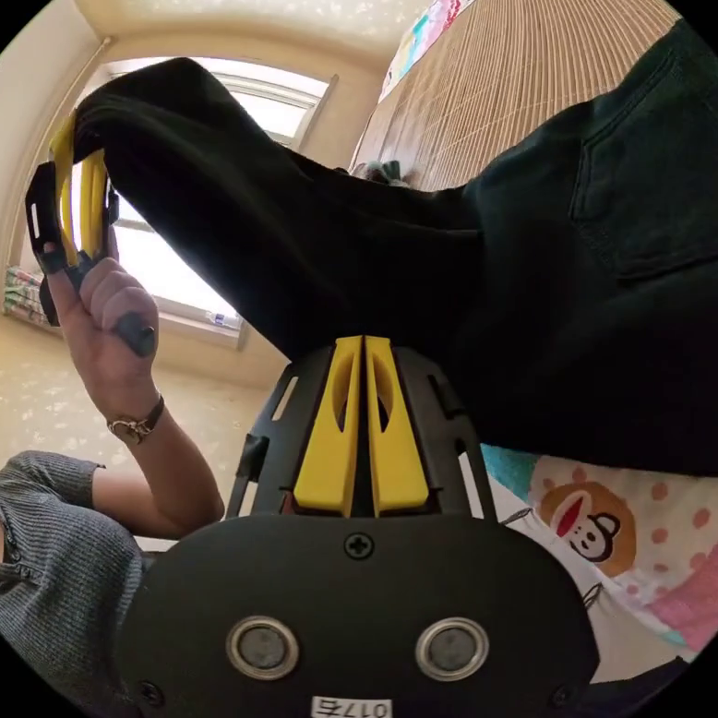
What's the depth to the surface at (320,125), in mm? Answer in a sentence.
The camera is 1106 mm from the surface at (320,125).

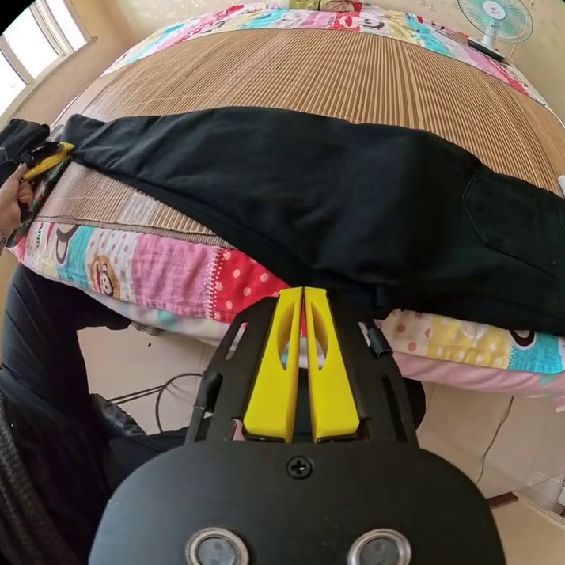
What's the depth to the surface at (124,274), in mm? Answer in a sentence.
The camera is 224 mm from the surface at (124,274).

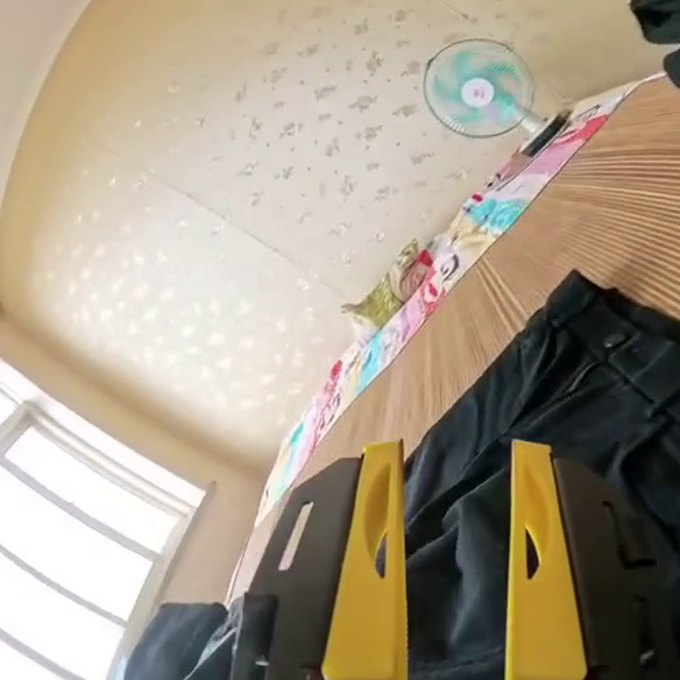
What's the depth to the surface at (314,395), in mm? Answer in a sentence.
The camera is 1986 mm from the surface at (314,395).

